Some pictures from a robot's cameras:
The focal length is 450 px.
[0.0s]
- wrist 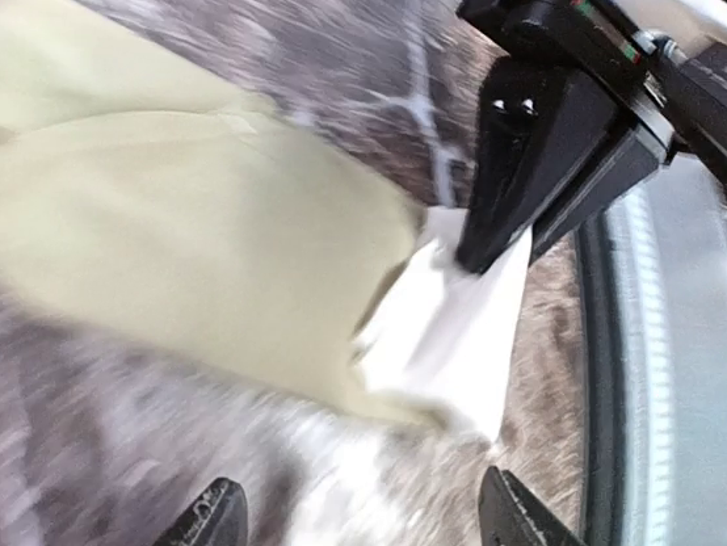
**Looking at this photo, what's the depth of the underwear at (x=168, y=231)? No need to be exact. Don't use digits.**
Thirteen centimetres

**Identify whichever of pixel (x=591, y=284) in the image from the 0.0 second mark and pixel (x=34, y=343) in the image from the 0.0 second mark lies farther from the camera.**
Pixel (x=591, y=284) in the image from the 0.0 second mark

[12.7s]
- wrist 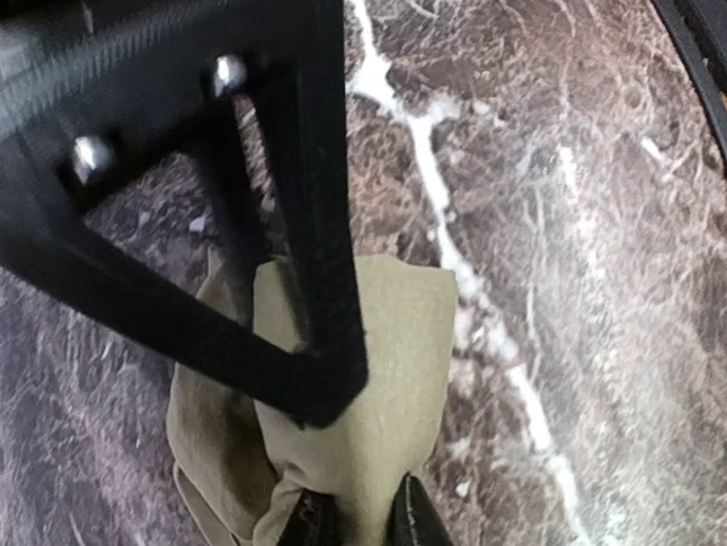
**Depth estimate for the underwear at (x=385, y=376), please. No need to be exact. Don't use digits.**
Nine centimetres

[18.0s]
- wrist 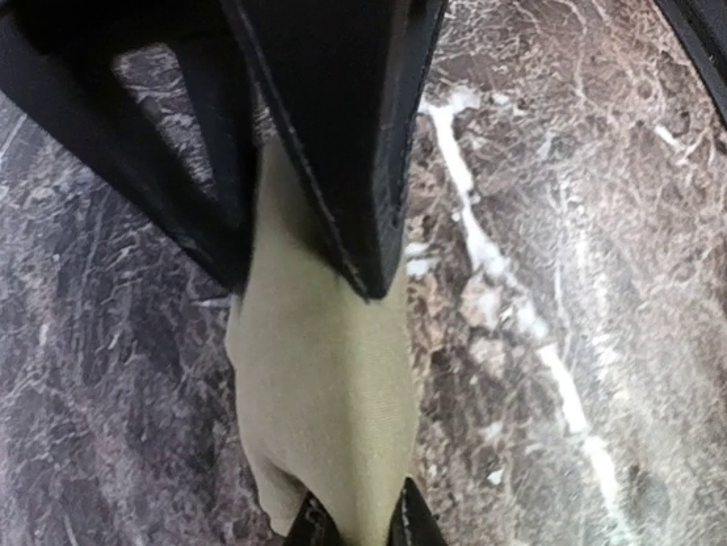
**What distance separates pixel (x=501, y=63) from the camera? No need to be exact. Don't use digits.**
Fourteen centimetres

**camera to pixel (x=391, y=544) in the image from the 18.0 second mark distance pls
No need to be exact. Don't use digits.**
Seven centimetres

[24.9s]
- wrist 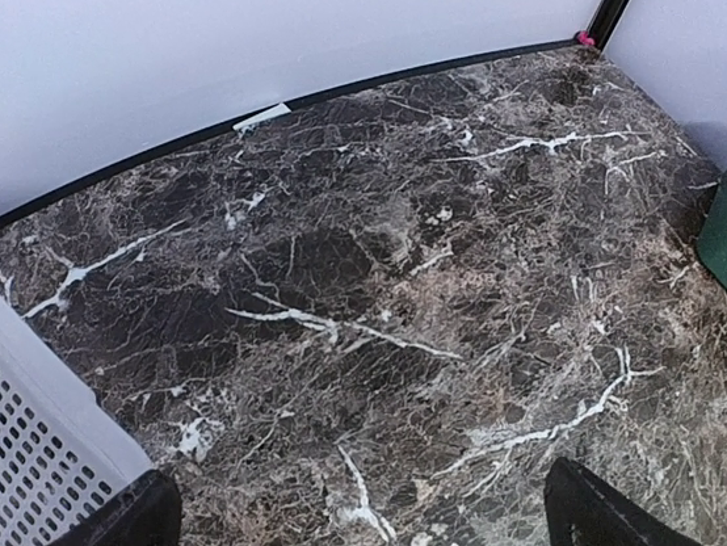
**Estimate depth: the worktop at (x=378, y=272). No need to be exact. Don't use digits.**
Thirty-four centimetres

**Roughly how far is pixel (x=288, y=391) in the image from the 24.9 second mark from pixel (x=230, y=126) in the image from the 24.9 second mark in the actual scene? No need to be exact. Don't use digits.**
Twenty-five centimetres

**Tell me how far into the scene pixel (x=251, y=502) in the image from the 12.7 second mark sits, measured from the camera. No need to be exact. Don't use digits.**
Ten centimetres

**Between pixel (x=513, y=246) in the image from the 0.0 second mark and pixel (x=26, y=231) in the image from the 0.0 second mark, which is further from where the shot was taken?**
Pixel (x=513, y=246) in the image from the 0.0 second mark

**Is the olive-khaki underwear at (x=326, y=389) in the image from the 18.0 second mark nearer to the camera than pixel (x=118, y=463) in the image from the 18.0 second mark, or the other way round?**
The olive-khaki underwear at (x=326, y=389) in the image from the 18.0 second mark

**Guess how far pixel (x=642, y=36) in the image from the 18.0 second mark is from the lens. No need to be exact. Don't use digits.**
Thirteen centimetres

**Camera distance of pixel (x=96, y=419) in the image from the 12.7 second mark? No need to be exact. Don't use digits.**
Fourteen centimetres

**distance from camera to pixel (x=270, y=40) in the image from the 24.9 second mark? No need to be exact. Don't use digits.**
Thirty-seven centimetres

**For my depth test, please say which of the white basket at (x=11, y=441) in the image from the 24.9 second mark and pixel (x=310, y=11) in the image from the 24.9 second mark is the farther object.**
Pixel (x=310, y=11) in the image from the 24.9 second mark

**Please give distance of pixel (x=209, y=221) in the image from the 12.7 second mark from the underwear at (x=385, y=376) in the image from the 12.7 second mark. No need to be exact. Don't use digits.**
Eight centimetres

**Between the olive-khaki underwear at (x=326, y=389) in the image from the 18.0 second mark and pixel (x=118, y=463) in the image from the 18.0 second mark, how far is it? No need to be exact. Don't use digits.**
Nine centimetres

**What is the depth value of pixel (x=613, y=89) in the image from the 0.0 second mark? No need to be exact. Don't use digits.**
Twelve centimetres

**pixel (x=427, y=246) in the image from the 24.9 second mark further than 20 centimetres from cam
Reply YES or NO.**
YES

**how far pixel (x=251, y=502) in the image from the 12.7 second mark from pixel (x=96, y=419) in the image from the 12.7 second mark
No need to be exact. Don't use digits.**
Seven centimetres

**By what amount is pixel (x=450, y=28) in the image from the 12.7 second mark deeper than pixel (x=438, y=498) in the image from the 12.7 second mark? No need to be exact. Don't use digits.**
Three centimetres

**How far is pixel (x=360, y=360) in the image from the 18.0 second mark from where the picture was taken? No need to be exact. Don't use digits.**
Eight centimetres

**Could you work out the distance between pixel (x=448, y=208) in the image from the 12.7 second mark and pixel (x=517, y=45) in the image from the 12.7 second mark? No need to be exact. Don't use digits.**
Six centimetres

